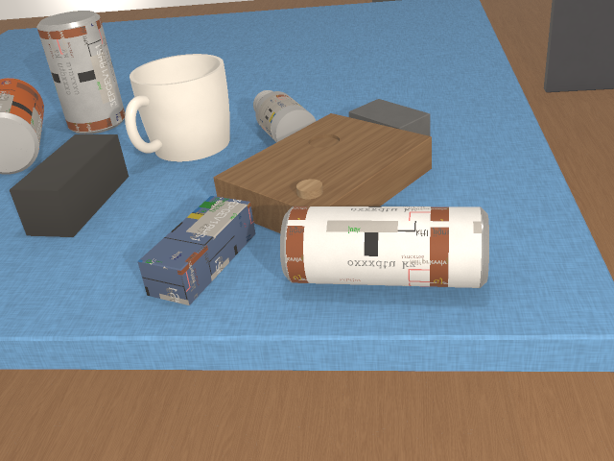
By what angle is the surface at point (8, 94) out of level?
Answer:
17 deg
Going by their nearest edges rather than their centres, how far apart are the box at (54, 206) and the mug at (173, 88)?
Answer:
0.9 cm
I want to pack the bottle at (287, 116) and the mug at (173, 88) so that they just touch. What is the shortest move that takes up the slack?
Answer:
2.6 cm
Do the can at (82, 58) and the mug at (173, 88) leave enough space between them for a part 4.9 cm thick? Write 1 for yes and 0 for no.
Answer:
1
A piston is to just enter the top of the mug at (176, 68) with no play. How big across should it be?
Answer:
8.5 cm
